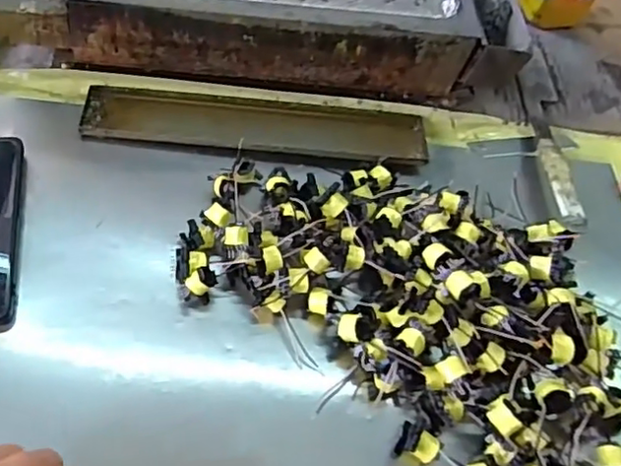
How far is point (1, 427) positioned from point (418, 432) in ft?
0.86

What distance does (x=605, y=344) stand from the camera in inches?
18.71

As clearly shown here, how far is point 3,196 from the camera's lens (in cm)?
44.9

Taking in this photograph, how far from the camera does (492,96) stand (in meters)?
0.62

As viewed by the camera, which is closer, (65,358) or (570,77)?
(65,358)

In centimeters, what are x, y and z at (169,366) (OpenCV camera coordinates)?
(-9.7, 9.0, 41.5)

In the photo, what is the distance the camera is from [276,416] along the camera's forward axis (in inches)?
16.47

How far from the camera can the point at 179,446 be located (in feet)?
1.31

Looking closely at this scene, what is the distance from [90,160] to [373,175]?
0.24 m

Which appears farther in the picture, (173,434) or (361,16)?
(361,16)

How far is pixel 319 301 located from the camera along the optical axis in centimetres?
45.1

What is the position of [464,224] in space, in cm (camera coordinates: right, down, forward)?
(11.3, -0.9, 49.8)

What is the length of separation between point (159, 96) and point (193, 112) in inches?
1.45

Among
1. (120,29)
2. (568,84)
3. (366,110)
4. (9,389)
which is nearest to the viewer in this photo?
(9,389)

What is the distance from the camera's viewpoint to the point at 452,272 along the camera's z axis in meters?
0.43

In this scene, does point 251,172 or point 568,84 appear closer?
point 251,172

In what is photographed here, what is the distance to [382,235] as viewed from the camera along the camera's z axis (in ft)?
1.51

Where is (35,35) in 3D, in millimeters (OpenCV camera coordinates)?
(-236, -169, 484)

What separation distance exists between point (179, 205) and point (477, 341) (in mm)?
237

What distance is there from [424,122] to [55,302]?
359 mm

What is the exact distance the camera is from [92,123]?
0.51 metres

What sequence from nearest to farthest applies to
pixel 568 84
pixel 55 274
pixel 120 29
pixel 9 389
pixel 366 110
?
pixel 9 389 → pixel 55 274 → pixel 120 29 → pixel 366 110 → pixel 568 84

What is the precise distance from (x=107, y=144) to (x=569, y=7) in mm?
487
